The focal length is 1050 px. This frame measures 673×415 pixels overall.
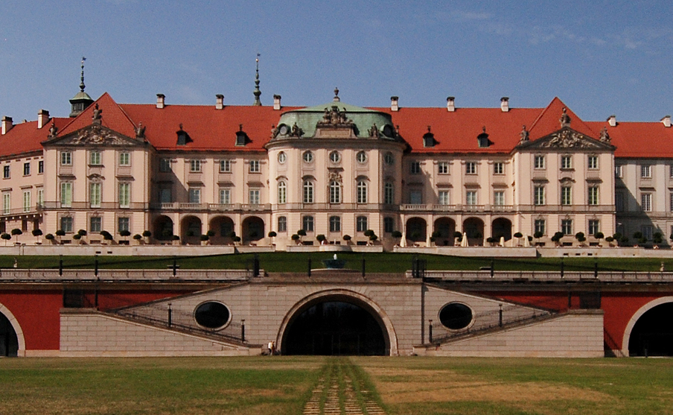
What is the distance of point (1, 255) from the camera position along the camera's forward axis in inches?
2885

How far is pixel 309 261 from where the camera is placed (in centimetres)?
5249

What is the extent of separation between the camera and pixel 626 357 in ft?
167

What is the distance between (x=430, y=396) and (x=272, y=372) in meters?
10.3

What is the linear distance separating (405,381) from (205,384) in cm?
544

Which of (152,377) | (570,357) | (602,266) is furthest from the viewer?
(602,266)

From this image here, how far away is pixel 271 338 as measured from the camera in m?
51.4

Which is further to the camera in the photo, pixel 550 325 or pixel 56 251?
pixel 56 251

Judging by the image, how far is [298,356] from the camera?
48192 millimetres

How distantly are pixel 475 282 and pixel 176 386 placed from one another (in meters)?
28.3

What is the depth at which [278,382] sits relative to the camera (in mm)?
28398

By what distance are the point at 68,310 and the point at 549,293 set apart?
23.6m

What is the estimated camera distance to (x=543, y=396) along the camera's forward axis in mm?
23792

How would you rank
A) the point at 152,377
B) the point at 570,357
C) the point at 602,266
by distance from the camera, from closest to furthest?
1. the point at 152,377
2. the point at 570,357
3. the point at 602,266

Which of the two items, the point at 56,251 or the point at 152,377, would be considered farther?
the point at 56,251

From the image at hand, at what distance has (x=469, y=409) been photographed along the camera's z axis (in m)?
20.9

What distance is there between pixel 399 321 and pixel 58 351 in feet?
53.8

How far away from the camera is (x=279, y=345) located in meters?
51.4

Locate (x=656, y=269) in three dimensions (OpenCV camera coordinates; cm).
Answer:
(2010, 388, 6560)

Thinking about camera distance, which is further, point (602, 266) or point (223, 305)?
point (602, 266)

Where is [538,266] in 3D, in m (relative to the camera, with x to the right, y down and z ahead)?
(12.87, 3.75, 66.78)

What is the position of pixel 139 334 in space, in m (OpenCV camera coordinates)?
(-9.18, 5.94, 49.40)

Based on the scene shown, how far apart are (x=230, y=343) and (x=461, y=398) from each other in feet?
90.3
